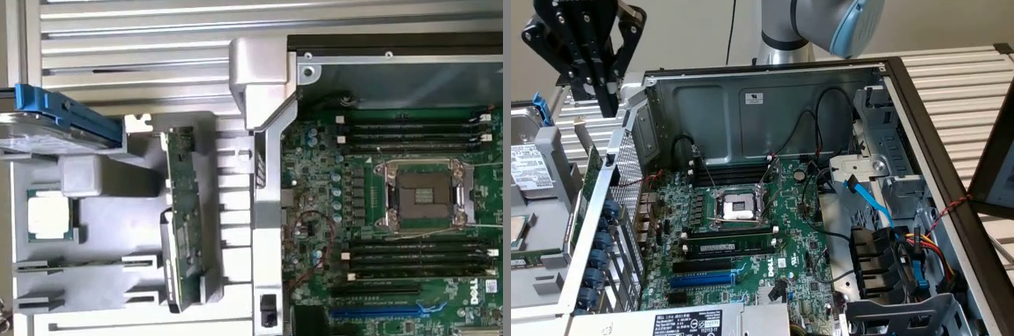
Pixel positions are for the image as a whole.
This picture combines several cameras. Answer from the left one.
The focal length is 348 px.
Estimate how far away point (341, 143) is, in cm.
34.6
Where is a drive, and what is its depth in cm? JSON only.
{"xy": [45, 128], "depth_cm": 25.2}
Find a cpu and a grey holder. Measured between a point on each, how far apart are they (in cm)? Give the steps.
Cpu: pixel (49, 216), depth ~ 35.2 cm
Grey holder: pixel (97, 178), depth ~ 23.3 cm
Gap in the image plane ~ 12.0 cm
Depth gap = 35.2 - 23.3 = 11.9 cm
Straight-line distance = sqrt(gap in the image plane**2 + depth gap**2) = sqrt(12.0**2 + 11.9**2) = 16.9 cm
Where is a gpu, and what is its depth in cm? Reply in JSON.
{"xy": [184, 227], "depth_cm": 31.2}
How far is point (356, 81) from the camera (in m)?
0.268
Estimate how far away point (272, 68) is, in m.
0.213
